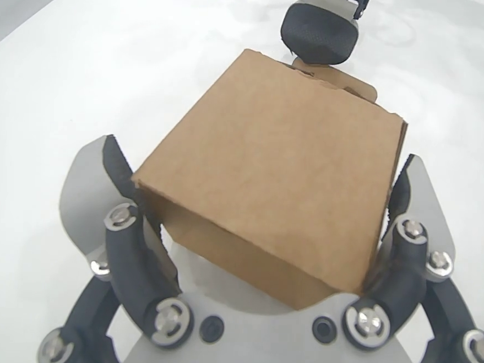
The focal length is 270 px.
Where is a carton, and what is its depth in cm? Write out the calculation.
Location: (288, 135)
Endpoints: (186, 113), (381, 226)
Size in the image = √((381 - 186)² + (226 - 113)²) = 225 px
Actual size ≈ 8.0 cm
Depth = focal length × actual size / size in the image = 270 × 8.0 / 225 = 9.6 cm
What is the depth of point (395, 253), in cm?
7.9
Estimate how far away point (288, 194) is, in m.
0.087
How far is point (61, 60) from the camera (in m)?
0.212
